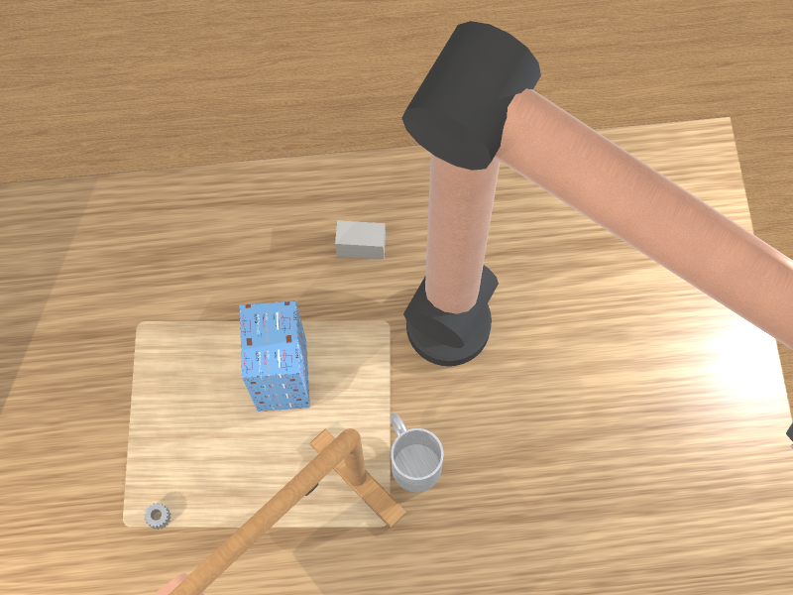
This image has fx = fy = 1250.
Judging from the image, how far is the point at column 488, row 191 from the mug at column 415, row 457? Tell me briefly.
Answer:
About 1.8 feet.
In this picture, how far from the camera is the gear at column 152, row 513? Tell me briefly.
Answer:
It's roughly 5.5 feet from the lens.
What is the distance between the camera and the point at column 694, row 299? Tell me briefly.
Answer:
The point at column 694, row 299 sits about 5.9 feet away.
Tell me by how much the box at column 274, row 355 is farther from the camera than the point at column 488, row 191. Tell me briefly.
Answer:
1.0 feet, approximately.
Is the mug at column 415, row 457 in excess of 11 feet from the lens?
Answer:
no
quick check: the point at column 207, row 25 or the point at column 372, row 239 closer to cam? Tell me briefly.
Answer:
The point at column 372, row 239 is in front.
